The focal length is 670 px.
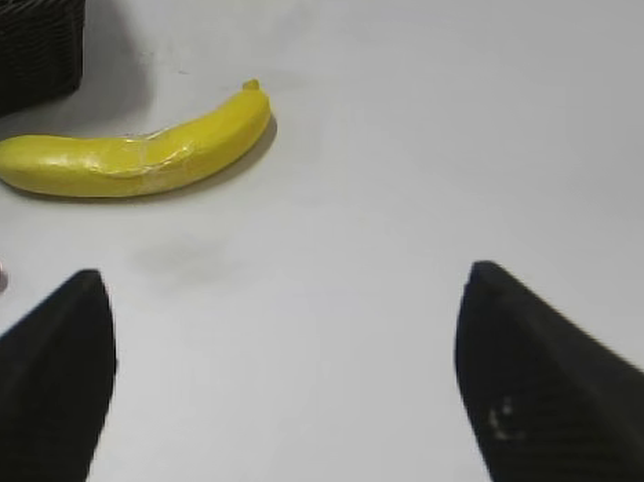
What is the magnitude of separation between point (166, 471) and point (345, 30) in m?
0.33

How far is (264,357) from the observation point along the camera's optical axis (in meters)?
0.36

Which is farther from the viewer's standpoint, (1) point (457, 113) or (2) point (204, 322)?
(1) point (457, 113)

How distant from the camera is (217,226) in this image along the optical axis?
0.40 meters

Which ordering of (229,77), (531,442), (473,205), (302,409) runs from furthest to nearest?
(229,77), (473,205), (302,409), (531,442)

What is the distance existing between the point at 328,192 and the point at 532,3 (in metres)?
0.24

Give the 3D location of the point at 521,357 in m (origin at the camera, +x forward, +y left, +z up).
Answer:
(0.099, -0.028, -0.016)

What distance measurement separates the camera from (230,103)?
0.42 meters

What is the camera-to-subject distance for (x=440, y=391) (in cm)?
34.9

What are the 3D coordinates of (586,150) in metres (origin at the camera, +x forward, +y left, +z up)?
(0.429, -0.165, 0.057)

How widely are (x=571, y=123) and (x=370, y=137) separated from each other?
0.427 feet

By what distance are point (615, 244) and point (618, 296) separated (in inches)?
1.34

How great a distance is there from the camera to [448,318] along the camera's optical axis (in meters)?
0.37

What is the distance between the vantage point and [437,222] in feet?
1.32

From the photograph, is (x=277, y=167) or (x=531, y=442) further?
(x=277, y=167)

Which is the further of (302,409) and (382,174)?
(382,174)

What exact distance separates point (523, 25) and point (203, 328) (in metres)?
0.32

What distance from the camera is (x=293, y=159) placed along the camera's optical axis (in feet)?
1.41

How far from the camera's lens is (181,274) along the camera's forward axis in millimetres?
387

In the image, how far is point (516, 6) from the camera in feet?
1.67

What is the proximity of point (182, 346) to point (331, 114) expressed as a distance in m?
0.18

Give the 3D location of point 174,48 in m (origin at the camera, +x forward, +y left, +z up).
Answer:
(0.488, 0.109, 0.142)

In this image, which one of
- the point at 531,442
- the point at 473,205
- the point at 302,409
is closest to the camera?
the point at 531,442
